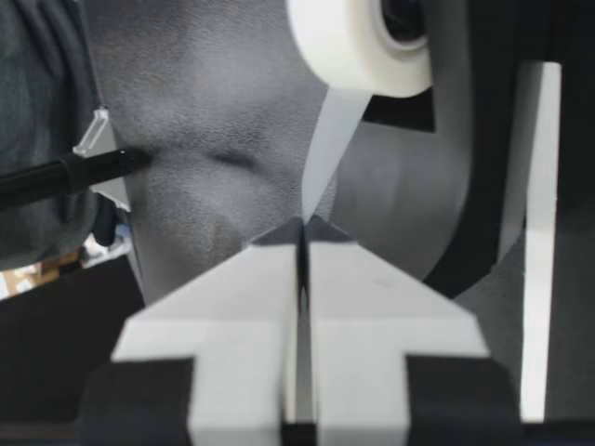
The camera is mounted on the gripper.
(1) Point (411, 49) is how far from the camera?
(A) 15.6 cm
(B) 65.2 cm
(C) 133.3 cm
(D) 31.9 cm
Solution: A
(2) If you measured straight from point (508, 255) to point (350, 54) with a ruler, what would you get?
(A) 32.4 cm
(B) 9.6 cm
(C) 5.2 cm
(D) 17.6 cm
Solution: B
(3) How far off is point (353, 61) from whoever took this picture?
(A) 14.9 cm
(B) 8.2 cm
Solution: A
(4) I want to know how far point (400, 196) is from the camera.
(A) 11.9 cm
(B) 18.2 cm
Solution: B
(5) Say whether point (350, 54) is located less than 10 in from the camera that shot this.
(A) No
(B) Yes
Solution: B
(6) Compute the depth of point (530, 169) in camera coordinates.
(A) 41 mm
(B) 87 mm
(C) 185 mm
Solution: C
